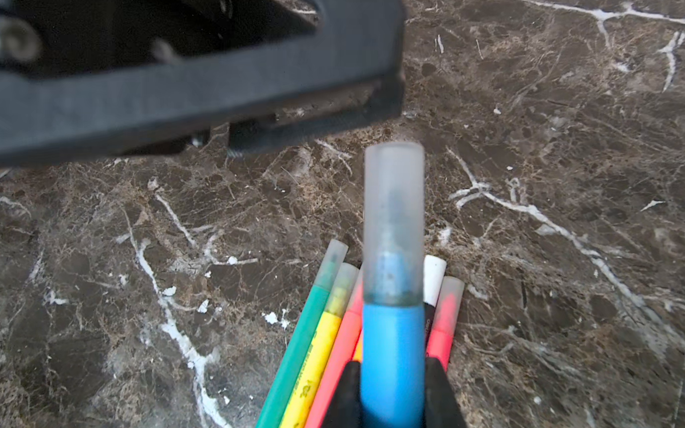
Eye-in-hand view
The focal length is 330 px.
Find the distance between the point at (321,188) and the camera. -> 31.1 centimetres
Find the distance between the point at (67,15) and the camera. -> 6.8 centimetres
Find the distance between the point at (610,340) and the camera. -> 19.5 centimetres
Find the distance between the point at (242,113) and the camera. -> 6.9 centimetres
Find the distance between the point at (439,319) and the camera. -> 22.5 centimetres
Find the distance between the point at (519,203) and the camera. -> 24.6 centimetres
